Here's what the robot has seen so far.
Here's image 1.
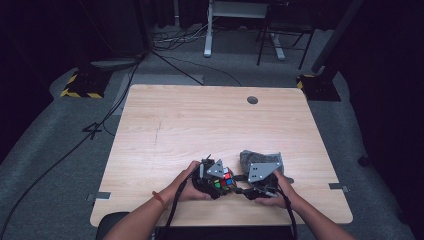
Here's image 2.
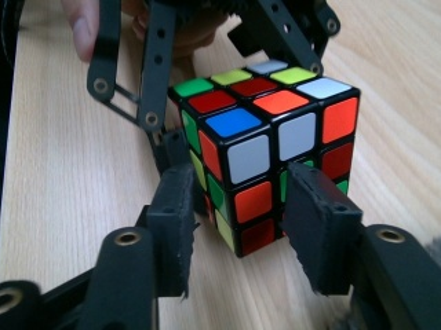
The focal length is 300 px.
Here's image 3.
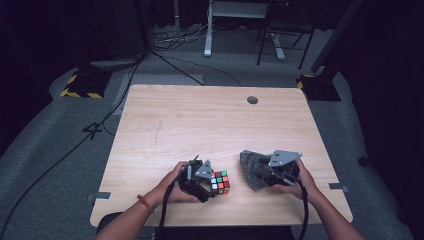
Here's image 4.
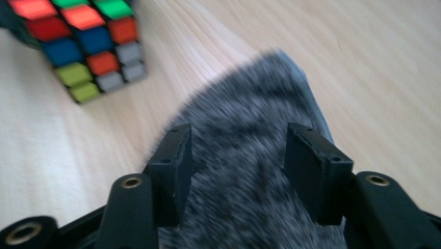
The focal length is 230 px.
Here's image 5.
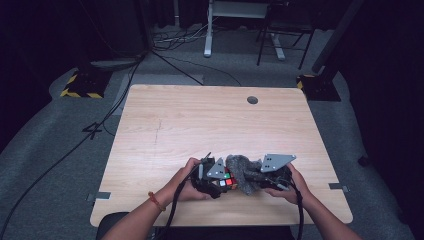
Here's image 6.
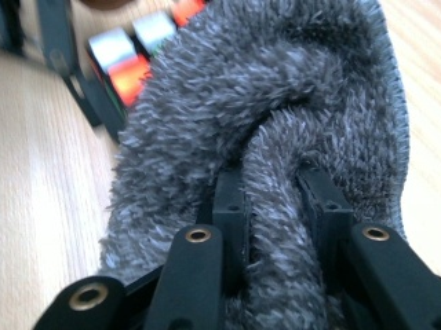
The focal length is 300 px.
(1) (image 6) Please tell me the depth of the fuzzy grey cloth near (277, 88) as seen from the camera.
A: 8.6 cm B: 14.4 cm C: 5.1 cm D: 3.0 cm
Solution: A
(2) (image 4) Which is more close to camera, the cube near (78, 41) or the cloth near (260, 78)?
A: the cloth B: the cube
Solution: B
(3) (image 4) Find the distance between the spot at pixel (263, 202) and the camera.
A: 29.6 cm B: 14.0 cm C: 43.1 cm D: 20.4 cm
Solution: B
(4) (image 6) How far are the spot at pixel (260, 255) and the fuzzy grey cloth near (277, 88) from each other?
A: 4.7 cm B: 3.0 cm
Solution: A
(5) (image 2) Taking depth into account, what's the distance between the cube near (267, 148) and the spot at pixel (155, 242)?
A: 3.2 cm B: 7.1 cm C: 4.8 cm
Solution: C
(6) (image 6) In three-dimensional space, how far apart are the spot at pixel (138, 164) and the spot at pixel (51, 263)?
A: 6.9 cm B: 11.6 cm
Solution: B
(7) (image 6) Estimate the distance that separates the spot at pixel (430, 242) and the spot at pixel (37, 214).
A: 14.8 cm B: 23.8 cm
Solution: B
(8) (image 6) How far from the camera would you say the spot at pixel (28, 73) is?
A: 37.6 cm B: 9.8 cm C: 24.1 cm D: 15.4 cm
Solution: C
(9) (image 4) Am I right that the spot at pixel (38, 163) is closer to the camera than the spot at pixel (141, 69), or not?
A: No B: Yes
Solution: B
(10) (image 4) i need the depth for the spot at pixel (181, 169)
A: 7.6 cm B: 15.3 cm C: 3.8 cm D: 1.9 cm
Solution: A
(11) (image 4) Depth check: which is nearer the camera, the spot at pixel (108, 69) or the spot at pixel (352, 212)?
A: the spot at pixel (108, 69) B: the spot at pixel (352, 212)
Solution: B
